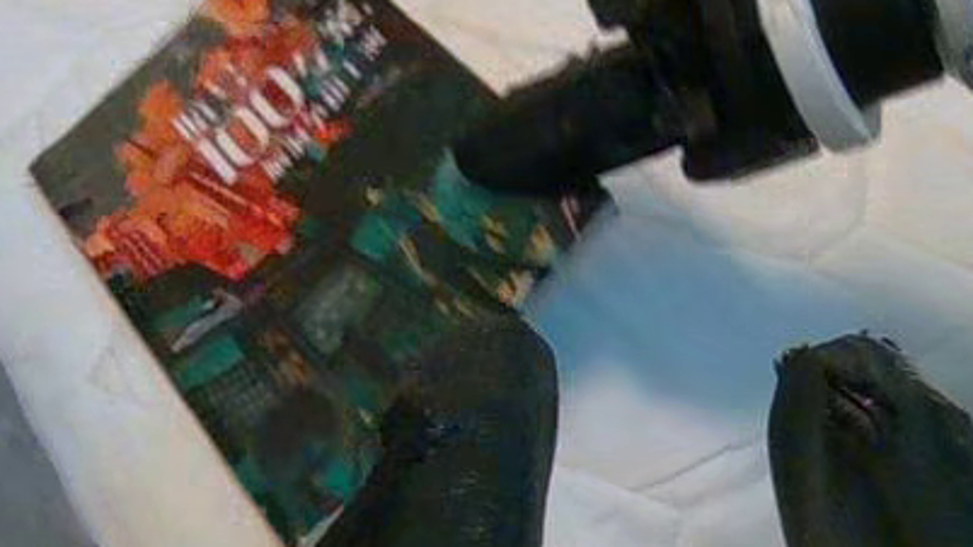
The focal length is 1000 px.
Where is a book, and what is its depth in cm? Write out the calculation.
Location: (267, 197)
Opposite edges: (162, 363), (447, 53)
Size in pixels = √((447 − 162)² + (363 − 53)²) = 421 px
Real size ≈ 14.1 cm
Depth = focal length × real size ÷ size in pixels = 1000 × 14.1 ÷ 421 = 33.5 cm
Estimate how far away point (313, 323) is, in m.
0.332
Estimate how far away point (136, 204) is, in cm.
36.3
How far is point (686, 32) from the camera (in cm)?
24.8
